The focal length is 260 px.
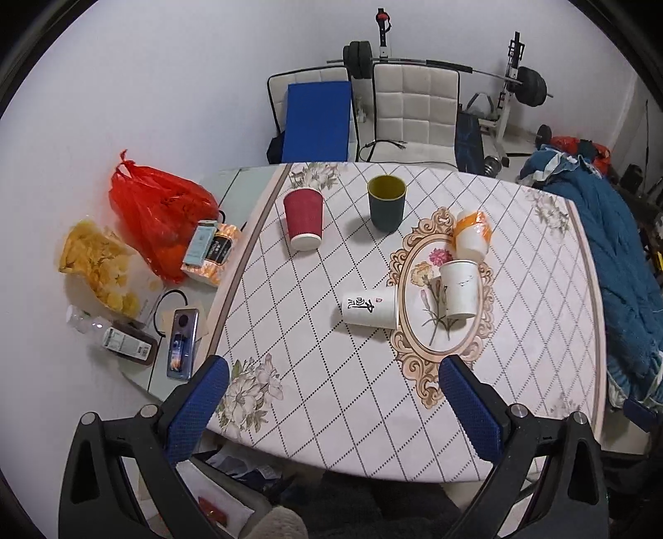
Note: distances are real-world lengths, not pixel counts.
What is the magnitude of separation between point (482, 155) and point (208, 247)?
5.603 ft

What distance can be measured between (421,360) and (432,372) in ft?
0.096

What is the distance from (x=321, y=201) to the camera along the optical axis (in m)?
0.508

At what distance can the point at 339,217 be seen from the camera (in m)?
0.548

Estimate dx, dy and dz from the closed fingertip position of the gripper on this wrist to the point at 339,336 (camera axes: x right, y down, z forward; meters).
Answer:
(0.012, 0.060, 0.303)

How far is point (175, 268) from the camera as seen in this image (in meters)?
0.511

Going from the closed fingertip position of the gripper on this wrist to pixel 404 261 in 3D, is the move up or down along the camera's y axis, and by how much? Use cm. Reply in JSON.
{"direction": "up", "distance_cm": 7.4}

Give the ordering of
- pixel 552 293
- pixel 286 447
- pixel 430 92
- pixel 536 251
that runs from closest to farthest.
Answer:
1. pixel 286 447
2. pixel 552 293
3. pixel 536 251
4. pixel 430 92

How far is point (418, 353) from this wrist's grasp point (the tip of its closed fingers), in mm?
315

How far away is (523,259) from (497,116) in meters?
1.999

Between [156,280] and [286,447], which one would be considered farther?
[156,280]

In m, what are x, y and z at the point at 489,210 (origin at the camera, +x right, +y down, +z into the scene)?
(0.365, -0.166, 0.496)

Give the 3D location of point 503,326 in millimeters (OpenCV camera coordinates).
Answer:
(313, 81, 386)

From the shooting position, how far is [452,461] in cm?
30.3

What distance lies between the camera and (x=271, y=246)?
54.3 cm

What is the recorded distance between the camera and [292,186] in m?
0.619

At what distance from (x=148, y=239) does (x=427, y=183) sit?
2.219ft

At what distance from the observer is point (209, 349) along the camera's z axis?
458 mm

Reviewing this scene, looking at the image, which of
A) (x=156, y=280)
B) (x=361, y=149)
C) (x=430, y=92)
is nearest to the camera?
(x=156, y=280)

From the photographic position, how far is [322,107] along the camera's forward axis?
3.013 feet

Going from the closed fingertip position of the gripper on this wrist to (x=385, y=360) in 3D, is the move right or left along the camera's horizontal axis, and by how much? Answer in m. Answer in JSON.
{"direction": "right", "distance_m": 0.087}

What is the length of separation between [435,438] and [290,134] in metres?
1.176

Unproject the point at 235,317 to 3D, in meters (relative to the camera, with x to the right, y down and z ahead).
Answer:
(-0.196, 0.072, 0.481)

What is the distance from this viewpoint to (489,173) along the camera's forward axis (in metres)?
1.358

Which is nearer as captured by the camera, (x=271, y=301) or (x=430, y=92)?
(x=271, y=301)

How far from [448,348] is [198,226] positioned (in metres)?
0.573

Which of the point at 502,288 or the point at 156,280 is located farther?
the point at 156,280
